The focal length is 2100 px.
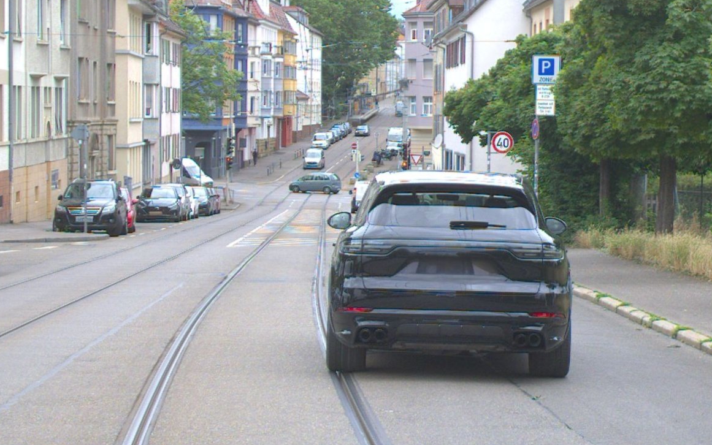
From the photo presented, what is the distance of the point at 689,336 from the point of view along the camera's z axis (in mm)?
23190

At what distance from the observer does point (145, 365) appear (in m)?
17.7

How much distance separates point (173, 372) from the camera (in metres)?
17.3

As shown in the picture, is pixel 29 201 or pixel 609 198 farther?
pixel 29 201

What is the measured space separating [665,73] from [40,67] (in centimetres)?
3844

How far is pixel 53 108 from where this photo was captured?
70.7m

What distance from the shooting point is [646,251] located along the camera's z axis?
42068mm

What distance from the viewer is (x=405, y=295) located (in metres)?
16.0

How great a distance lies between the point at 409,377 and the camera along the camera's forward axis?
16.8 metres

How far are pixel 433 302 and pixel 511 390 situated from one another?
2.94 feet

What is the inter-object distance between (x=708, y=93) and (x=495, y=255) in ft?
55.0

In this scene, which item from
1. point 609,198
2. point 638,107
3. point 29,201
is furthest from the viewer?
point 29,201

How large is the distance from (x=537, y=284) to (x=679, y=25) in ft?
57.4

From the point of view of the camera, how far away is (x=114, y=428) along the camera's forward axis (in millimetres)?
13246

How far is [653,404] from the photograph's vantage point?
611 inches

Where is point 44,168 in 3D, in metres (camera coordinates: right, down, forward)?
(-10.19, -1.75, 68.94)

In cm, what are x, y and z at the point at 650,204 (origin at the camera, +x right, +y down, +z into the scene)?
(714, -43, 5069)

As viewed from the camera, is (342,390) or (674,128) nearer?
(342,390)

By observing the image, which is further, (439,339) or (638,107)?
(638,107)

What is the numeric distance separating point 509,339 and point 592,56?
986 inches

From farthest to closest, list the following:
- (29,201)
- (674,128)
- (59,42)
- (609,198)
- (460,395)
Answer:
(59,42) → (29,201) → (609,198) → (674,128) → (460,395)

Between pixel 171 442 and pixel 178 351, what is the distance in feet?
21.6

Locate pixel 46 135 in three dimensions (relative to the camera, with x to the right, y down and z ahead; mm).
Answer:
(-10128, -2837, 69114)
